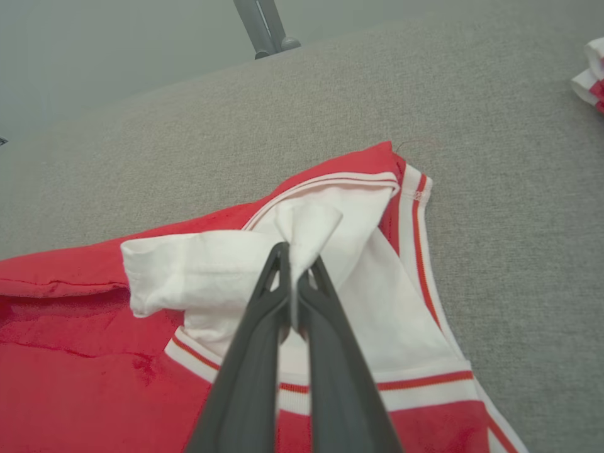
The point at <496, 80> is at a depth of 22.9cm.
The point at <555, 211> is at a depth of 17.0cm.
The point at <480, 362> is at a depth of 14.6cm.
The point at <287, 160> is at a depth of 24.2cm.
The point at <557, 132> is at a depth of 19.3cm.
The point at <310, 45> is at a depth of 35.0cm.
